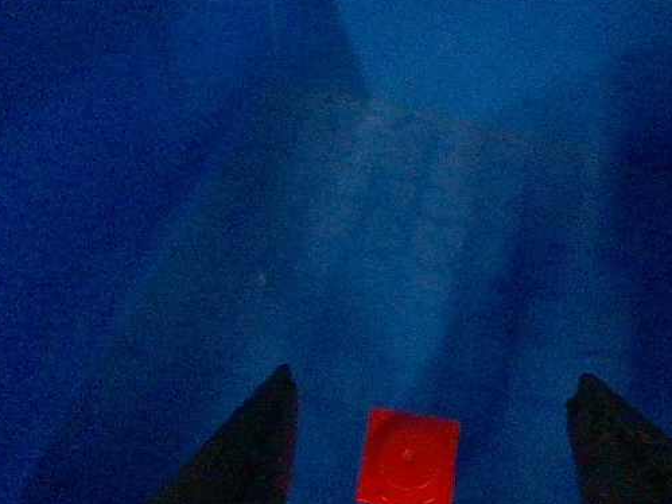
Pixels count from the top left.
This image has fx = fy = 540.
Input: How much depth separates point x=69, y=342 from point x=244, y=174? Use a full sentence.
Output: Point x=244, y=174 sits deeper in the scene than point x=69, y=342, by 10cm.
Input: Point x=179, y=208 and point x=162, y=166: distance? Use a full sentence.
Output: The direct distance between point x=179, y=208 and point x=162, y=166 works out to 3cm.
Input: Point x=244, y=174 to point x=69, y=342, how far? Use a full sentence.
Output: Measured in 3D, the distance from point x=244, y=174 to point x=69, y=342 is 15cm.
Input: Depth reading at point x=129, y=373? Use a full sentence.
Output: The camera is separated from point x=129, y=373 by 27cm.
Input: Guess how far point x=179, y=208 is from the lens. Use a full sentence.
Output: Seen from the camera, point x=179, y=208 lies at a depth of 30cm.
Input: how far between point x=129, y=373 and point x=195, y=37
Use a full sentence.
Output: Point x=195, y=37 lies at a distance from point x=129, y=373 of about 17cm.
Input: From the camera, how far is point x=665, y=286? Use a full sentence.
Output: Looking through the camera, point x=665, y=286 is about 30cm away.
